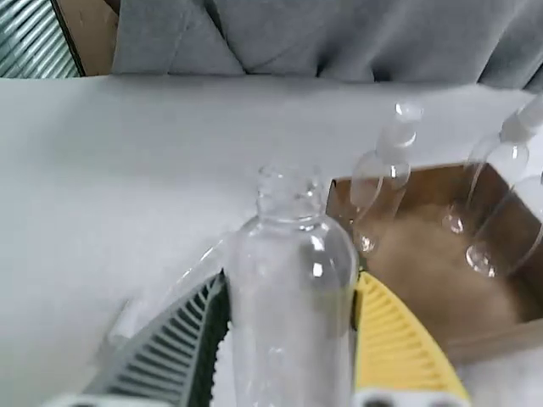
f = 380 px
Measured from the camera, the smooth open-necked bottle located at <293, 246> is 121mm away.
Along the depth axis, point <462, 336> lies beyond point <294, 370> by 162mm.
Of point <380, 202> and point <417, 95>, the lower depth value goes to point <380, 202>.
The z-distance from the camera to point <429, 236> is 355mm.
Of point <528, 21> and point <147, 69>, the more remote from the camera is point <147, 69>.
